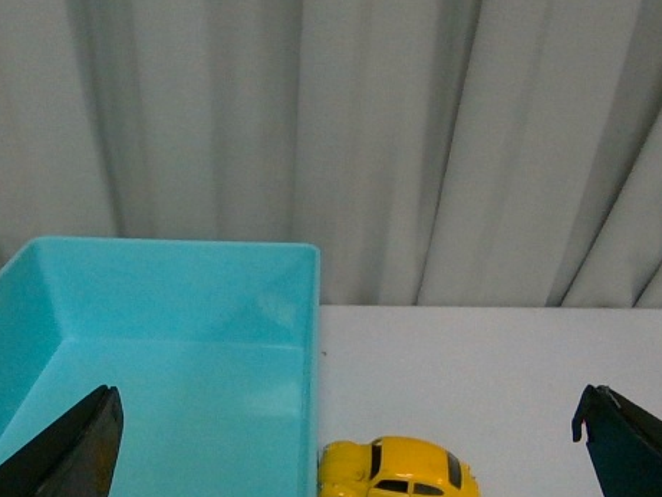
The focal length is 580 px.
Q1. Are the camera and the spot at (x=516, y=213) separated by more than 88 cm?
(A) Yes
(B) No
A1. (B) No

Q2. I'd like to know the distance between the spot at (x=254, y=39) and the spot at (x=234, y=138).
(A) 15.4 cm
(B) 8.2 cm
(C) 28.8 cm
A2. (B) 8.2 cm

Q3. How far from the camera would you say the spot at (x=328, y=79) is?
(A) 45.1 cm
(B) 28.0 cm
A3. (A) 45.1 cm

Q4. Give the depth of the spot at (x=387, y=186) relative to the camera.
(A) 92.9 cm
(B) 51.2 cm
A4. (B) 51.2 cm

Q5. So how far away from us is the spot at (x=234, y=138) in this picture?
(A) 8.2 cm
(B) 14.8 cm
(C) 26.8 cm
(D) 48.3 cm
A5. (D) 48.3 cm

Q6. How distant is the spot at (x=328, y=79) from the spot at (x=104, y=242)?
(A) 22.2 cm
(B) 10.1 cm
A6. (A) 22.2 cm

Q7. Looking at this photo, what's the depth of the spot at (x=254, y=39)?
(A) 25.8 cm
(B) 44.4 cm
A7. (B) 44.4 cm

Q8. How far into the scene is the spot at (x=598, y=163), counting from the camera?
(A) 307.1 cm
(B) 168.7 cm
(C) 92.7 cm
(D) 50.9 cm
A8. (D) 50.9 cm

